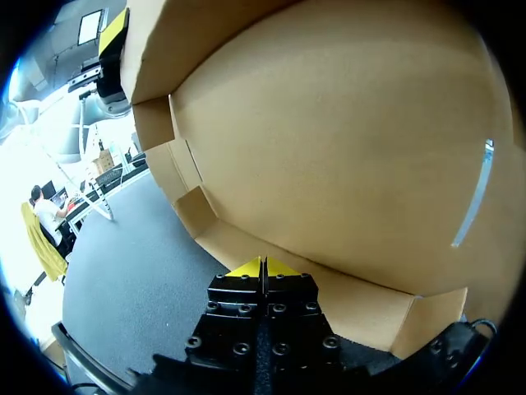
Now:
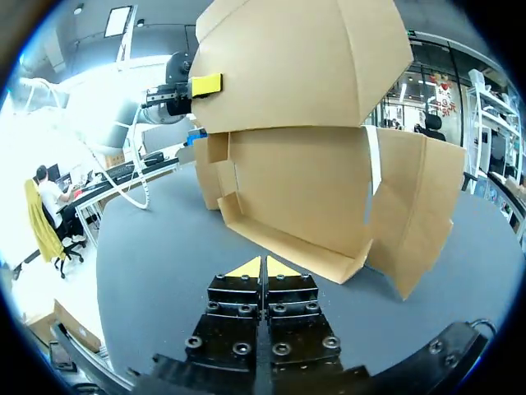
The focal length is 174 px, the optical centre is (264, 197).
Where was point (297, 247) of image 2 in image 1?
hidden
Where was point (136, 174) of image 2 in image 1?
[125, 178]
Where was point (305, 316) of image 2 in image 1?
on the gripper
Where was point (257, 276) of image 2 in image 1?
on the gripper
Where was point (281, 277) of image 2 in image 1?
on the gripper
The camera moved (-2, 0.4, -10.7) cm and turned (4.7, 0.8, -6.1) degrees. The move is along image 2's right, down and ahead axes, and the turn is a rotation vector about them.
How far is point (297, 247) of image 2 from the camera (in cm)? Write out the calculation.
Match in image 1: hidden, so can't triangulate
Depth ≈ 20.3 cm
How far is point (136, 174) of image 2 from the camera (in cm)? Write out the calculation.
Match in image 1: (125, 178)
Lens distortion: too large to triangulate
Depth ≈ 101.2 cm
